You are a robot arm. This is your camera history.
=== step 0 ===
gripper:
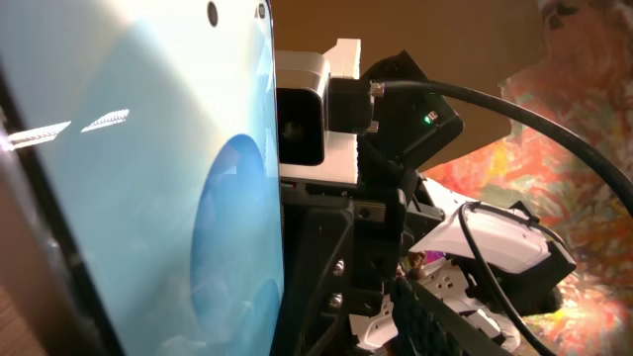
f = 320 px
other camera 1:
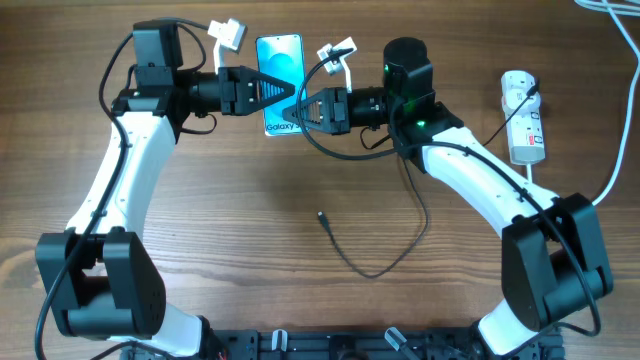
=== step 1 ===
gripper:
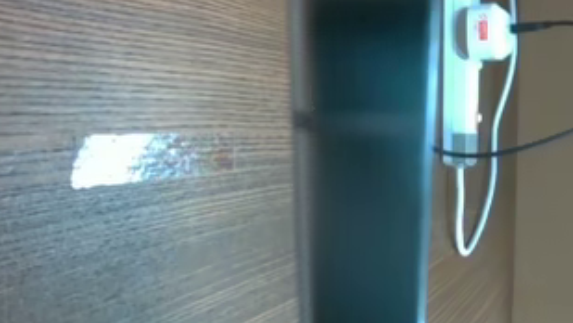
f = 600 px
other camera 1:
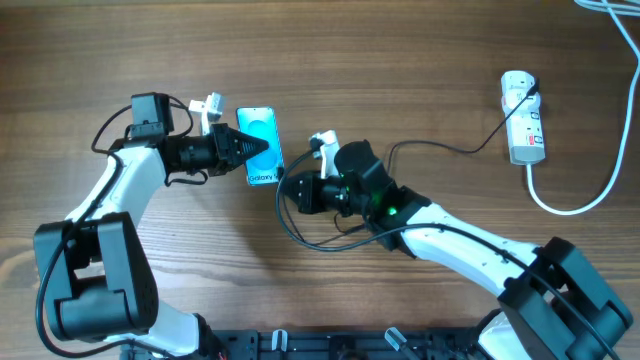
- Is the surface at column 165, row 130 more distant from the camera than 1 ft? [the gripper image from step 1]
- nope
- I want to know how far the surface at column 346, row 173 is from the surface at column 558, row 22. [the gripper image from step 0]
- 8.9 ft
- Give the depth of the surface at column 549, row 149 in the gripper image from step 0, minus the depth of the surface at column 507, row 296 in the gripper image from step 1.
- 4.7 ft
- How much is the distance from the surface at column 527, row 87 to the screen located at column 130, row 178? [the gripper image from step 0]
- 8.9 ft
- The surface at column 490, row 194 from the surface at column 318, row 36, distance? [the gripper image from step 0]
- 7.1 ft
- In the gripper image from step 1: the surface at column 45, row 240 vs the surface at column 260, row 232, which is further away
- the surface at column 260, row 232
